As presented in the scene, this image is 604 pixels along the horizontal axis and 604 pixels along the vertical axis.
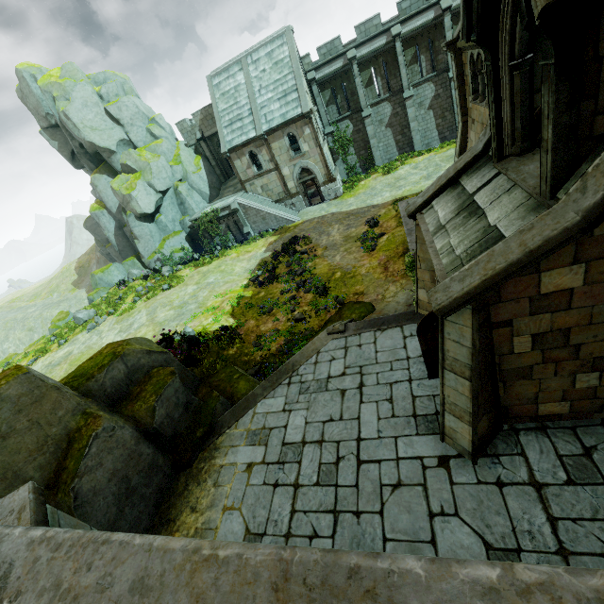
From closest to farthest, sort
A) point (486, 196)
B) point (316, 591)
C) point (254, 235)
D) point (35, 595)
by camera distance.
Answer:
point (316, 591) → point (35, 595) → point (486, 196) → point (254, 235)

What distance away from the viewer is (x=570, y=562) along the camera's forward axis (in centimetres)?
493

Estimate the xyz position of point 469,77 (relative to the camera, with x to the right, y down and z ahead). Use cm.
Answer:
(716, -958, 1291)

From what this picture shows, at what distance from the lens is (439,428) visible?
739 cm

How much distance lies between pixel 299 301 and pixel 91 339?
635 inches

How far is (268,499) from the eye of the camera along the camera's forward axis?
7.73 meters

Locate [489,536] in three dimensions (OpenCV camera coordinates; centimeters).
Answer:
(345, 431, 555)

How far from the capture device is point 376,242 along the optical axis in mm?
17938

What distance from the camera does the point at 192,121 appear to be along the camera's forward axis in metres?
33.5

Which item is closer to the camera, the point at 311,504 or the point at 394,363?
the point at 311,504

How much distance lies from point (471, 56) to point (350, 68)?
17826mm

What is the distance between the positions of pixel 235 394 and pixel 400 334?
6607 millimetres

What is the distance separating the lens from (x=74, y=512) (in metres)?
7.22

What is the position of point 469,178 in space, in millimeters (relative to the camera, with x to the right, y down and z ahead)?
(3928, -2888, 7082)

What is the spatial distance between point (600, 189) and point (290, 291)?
49.7ft

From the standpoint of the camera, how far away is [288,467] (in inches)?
322

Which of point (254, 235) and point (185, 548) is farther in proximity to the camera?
point (254, 235)

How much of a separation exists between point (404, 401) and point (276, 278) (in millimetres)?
13244

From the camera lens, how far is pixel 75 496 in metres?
7.28

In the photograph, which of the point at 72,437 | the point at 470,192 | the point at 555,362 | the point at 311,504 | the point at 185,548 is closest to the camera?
the point at 185,548

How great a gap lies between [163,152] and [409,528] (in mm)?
35246

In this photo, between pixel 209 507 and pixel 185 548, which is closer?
pixel 185 548

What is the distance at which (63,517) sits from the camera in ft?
13.8
